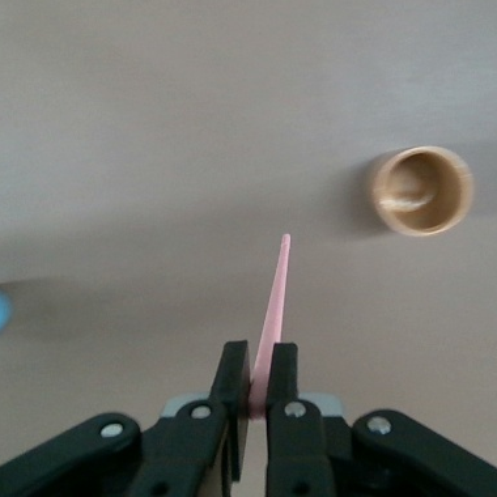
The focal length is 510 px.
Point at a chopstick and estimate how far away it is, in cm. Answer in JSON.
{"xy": [272, 302], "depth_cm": 20.8}
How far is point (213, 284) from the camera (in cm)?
59.0
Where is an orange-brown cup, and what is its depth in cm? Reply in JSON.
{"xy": [421, 191], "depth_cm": 55.0}
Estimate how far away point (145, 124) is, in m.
0.58
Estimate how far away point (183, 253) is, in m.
0.59
